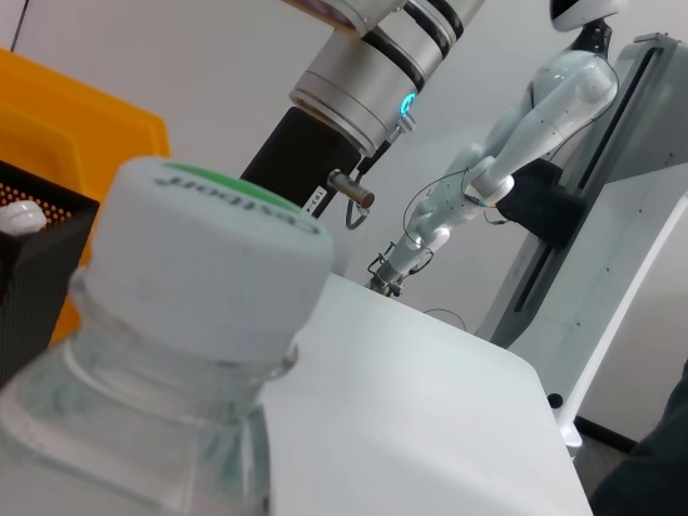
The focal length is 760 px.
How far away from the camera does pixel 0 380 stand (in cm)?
27.6

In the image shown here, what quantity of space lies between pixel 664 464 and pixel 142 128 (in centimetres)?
115.7

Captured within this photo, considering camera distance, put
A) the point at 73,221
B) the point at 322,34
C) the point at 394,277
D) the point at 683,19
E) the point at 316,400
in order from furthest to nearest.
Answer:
1. the point at 683,19
2. the point at 394,277
3. the point at 322,34
4. the point at 316,400
5. the point at 73,221

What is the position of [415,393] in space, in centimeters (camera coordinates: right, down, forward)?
(5.1, 9.7, 54.4)

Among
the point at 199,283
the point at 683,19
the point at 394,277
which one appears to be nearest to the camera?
the point at 199,283

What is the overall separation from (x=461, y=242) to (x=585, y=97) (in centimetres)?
57.2

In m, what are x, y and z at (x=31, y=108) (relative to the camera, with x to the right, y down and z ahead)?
(-0.189, -0.091, 0.463)

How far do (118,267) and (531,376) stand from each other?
0.640 metres

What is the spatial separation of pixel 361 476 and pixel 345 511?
3.8 centimetres

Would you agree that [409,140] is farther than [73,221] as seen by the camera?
Yes

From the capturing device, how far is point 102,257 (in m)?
0.096

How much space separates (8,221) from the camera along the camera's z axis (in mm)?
261

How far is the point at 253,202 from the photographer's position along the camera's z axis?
0.339ft

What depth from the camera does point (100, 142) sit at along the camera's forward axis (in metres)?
0.466

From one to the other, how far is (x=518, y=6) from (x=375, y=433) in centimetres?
221.5

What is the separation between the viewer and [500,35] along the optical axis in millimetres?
2442

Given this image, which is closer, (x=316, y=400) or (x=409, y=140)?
(x=316, y=400)

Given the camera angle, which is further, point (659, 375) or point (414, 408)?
point (659, 375)

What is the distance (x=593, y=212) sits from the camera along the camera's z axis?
1.870 meters

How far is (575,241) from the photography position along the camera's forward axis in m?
1.881

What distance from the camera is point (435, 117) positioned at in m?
2.527

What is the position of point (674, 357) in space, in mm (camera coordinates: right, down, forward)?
(1127, 340, 2654)

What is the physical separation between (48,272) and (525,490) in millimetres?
327
